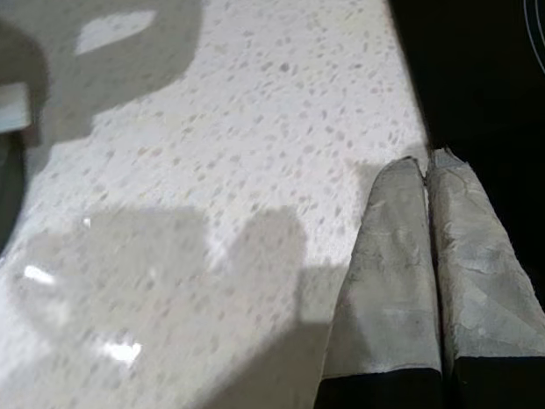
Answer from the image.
Input: how far is it the surface at (540, 66) to the surface at (452, 19)
(Unit: mm)
Output: 48
Input: From where this photo was taken, how far away is the surface at (8, 47)? (Unit: mm)
Output: 293
Input: Give the 3D distance separating the surface at (240, 181) and the surface at (8, 47). (Unit: mm)
Output: 132
